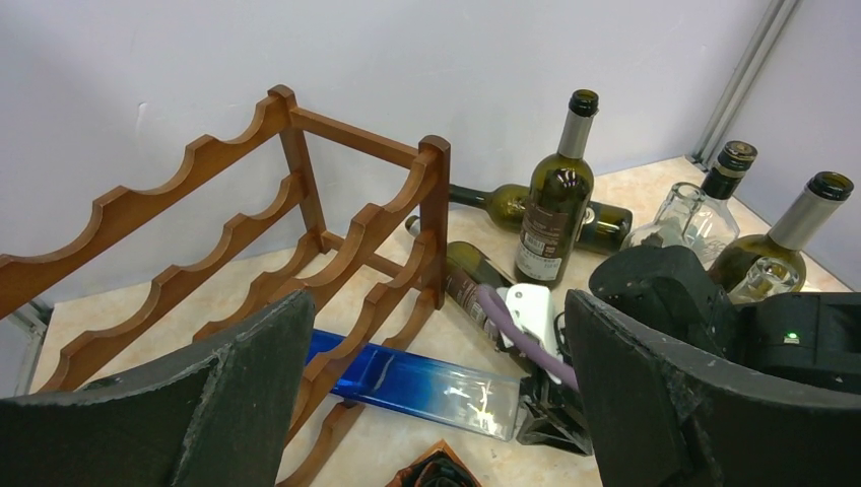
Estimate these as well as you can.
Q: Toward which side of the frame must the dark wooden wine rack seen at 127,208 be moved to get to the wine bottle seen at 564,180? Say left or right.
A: right
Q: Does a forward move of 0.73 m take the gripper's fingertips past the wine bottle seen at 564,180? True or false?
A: true
